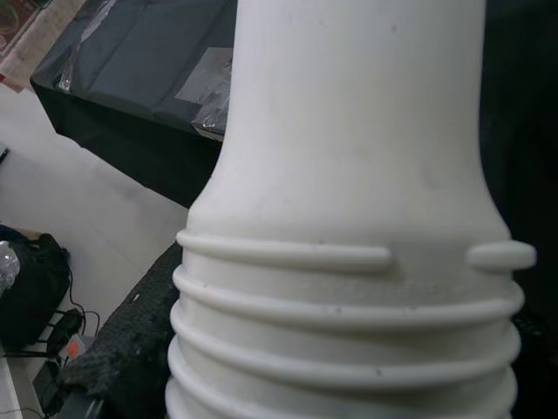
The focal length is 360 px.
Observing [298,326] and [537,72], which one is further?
[537,72]

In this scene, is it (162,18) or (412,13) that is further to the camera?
(162,18)

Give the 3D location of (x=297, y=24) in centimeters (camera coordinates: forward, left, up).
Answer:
(6.3, -0.3, 3.3)

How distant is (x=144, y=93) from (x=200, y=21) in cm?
8.4

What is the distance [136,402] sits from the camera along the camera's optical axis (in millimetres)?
63

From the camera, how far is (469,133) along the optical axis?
0.201 ft

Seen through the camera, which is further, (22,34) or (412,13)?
(22,34)

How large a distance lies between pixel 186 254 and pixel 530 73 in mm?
147

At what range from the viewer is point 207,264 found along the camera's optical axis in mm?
63

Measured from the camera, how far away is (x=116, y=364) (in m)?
0.063

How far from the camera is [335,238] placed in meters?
0.054

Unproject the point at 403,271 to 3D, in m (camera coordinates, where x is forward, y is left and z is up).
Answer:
(0.055, -0.019, -0.009)

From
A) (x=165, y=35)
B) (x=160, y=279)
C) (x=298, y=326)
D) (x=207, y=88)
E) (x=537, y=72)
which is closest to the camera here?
(x=298, y=326)

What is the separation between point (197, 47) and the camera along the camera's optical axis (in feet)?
0.989

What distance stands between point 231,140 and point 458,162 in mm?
41

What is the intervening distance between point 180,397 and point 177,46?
0.331 metres

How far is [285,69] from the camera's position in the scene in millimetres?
64

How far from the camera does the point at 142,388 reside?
63mm

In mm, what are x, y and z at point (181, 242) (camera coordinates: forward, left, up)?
(66, 19, -6)

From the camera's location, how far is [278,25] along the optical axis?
6.5cm

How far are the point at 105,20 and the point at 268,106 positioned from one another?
56.3 cm

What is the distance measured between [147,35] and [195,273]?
39.7 cm

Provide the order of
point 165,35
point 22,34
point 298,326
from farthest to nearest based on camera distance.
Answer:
point 22,34 > point 165,35 > point 298,326
